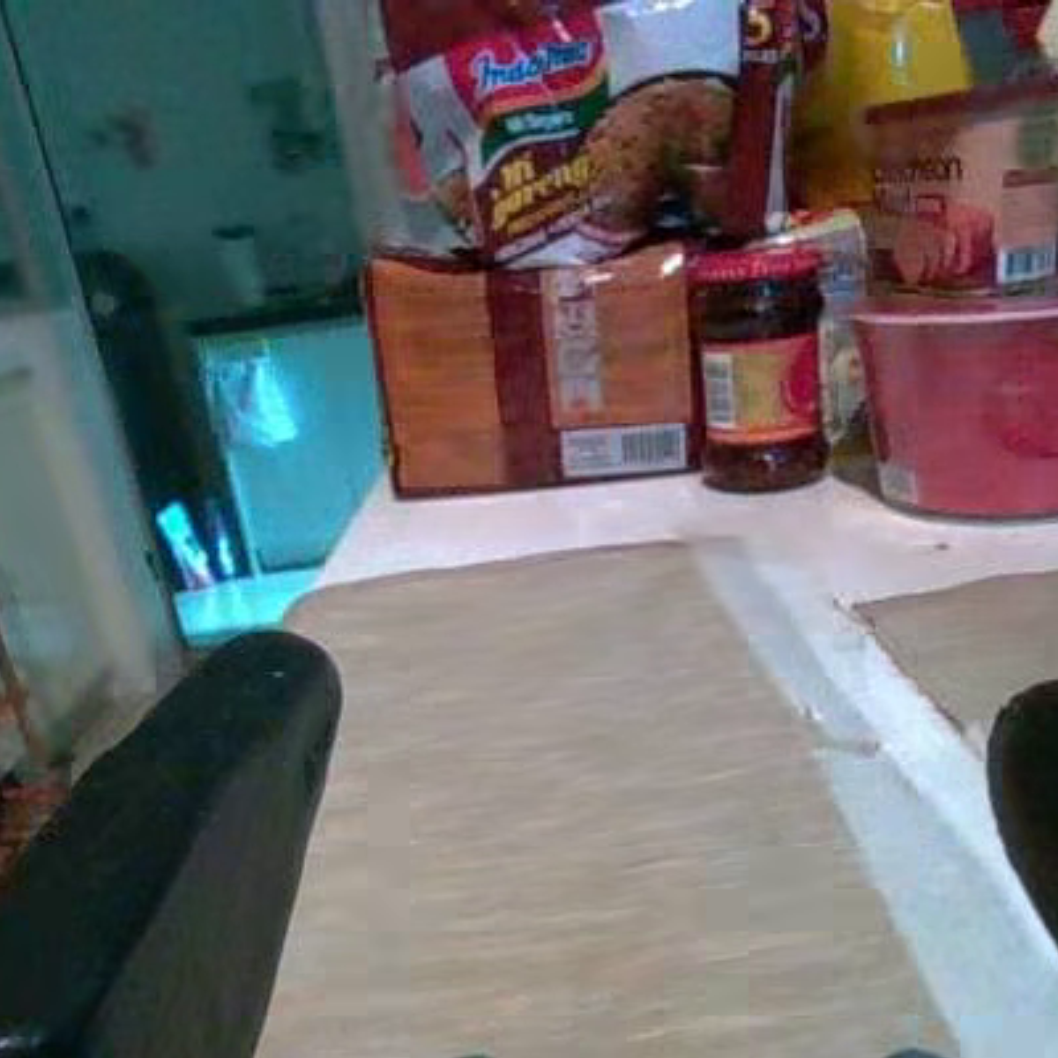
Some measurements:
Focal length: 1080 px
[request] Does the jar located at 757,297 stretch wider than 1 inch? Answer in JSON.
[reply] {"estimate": true}
